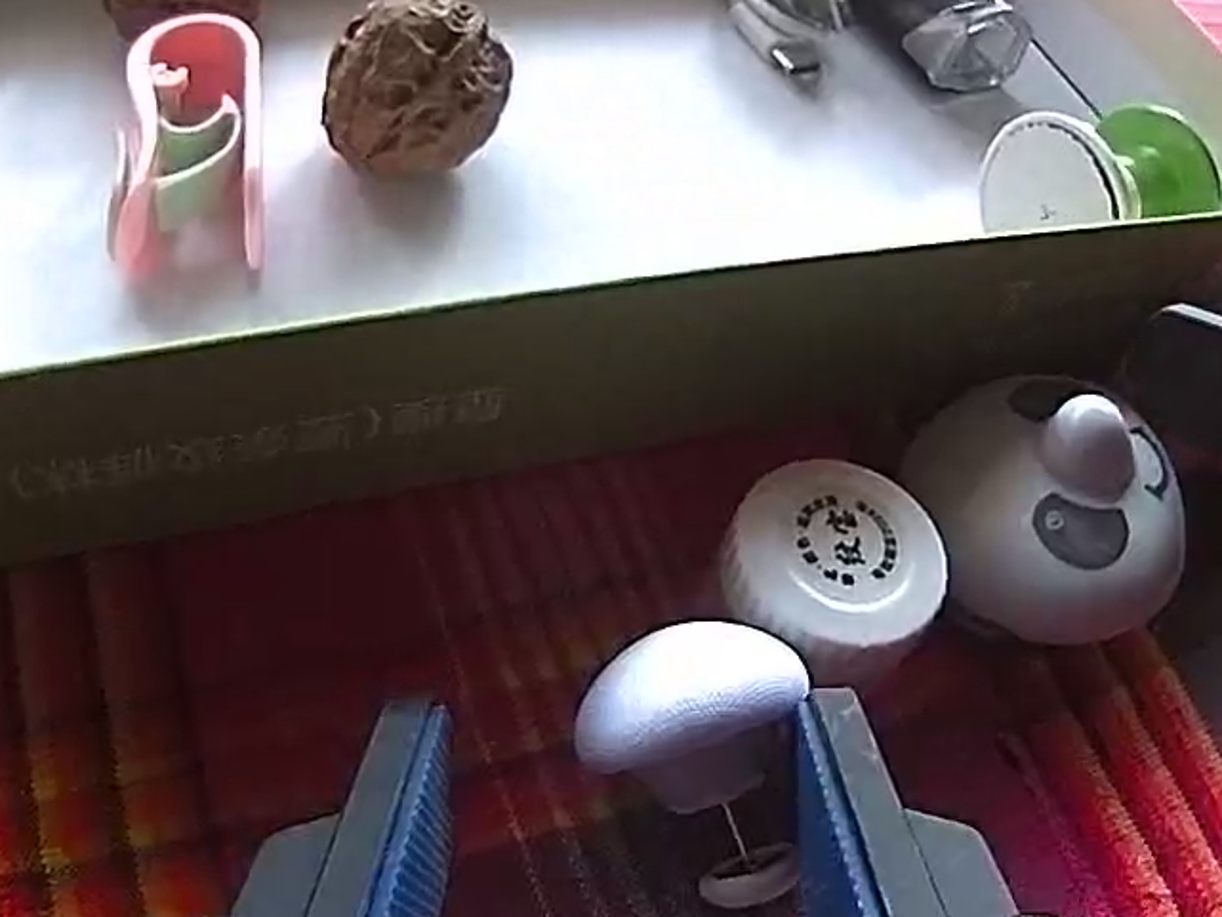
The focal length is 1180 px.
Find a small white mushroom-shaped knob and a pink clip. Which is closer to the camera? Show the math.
Small white mushroom-shaped knob: pixel (685, 710), depth ≈ 11.6 cm
Pink clip: pixel (197, 73), depth ≈ 17.5 cm
Depths: 11.6 < 17.5
Closer: small white mushroom-shaped knob
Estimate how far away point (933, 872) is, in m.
0.087
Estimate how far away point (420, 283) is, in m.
0.172
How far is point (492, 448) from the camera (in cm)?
14.6
